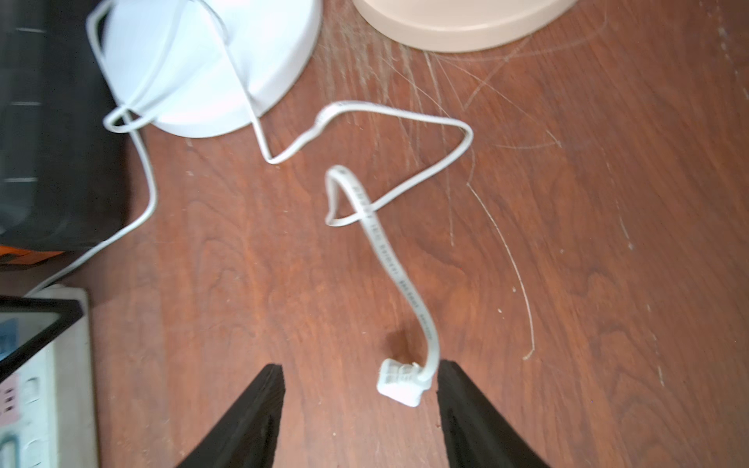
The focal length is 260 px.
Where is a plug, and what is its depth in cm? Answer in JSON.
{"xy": [399, 384], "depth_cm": 15.4}
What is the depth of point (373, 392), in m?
0.181
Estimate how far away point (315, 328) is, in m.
0.195
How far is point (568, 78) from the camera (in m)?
0.187
